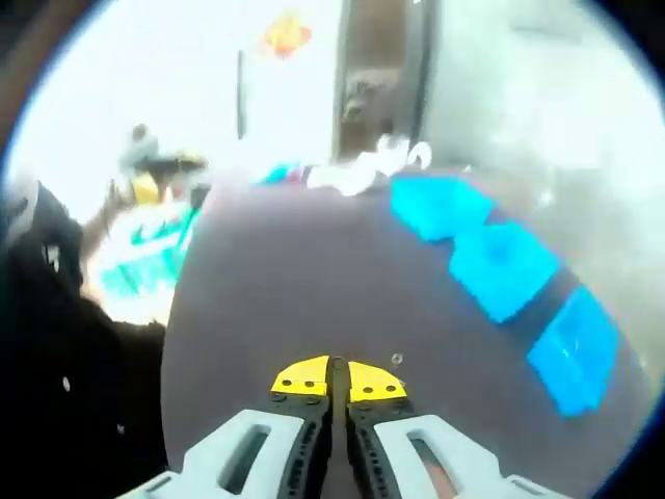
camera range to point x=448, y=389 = 15.3cm
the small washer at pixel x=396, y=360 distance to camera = 17.9cm
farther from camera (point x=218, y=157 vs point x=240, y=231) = point x=218, y=157
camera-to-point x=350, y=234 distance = 32.4cm
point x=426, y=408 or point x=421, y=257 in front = point x=426, y=408
